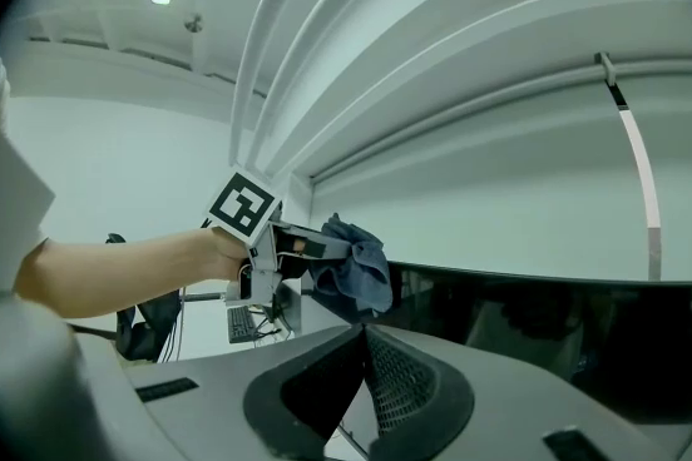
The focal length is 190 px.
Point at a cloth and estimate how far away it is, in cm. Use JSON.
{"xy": [362, 277], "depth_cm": 25.1}
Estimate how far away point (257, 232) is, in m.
0.190
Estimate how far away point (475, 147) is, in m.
0.549
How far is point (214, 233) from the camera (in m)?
0.188
